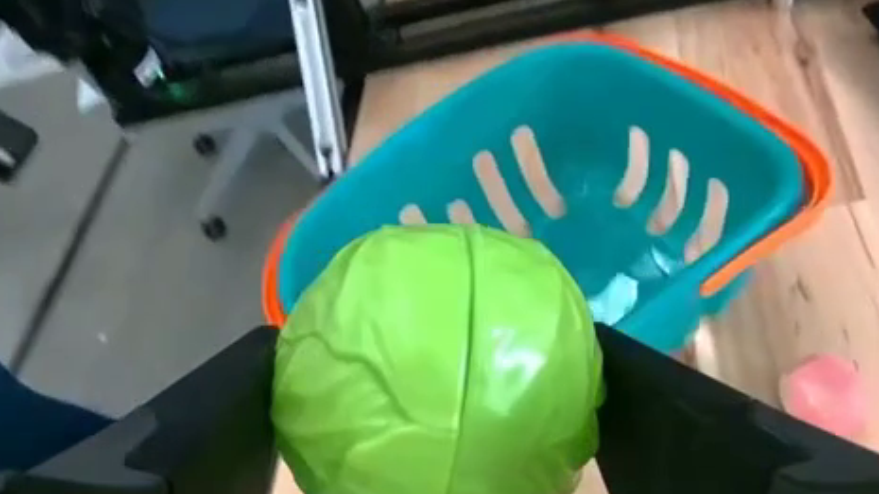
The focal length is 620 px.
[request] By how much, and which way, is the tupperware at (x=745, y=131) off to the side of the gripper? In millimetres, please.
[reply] 148 mm right
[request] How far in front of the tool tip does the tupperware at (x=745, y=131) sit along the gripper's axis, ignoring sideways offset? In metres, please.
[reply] 0.167 m
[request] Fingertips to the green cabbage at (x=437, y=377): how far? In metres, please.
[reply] 0.027 m
